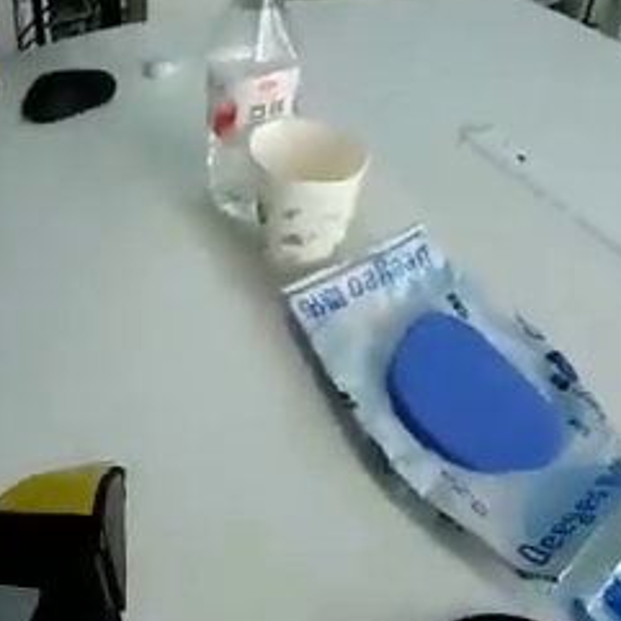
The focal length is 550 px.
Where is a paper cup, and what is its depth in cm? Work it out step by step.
Pixel: (310, 163)
Edge pixels: (309, 119), (309, 264)
Size in pixels = 264 - 119 = 145 px
Actual size ≈ 9.0 cm
Distance = focal length · actual size / size in pixels = 550 · 9.0 / 145 = 34.1 cm
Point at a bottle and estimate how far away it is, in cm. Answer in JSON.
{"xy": [253, 73], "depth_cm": 30.1}
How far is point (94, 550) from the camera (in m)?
0.071
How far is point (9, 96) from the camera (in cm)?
46.5
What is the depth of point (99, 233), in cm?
33.7
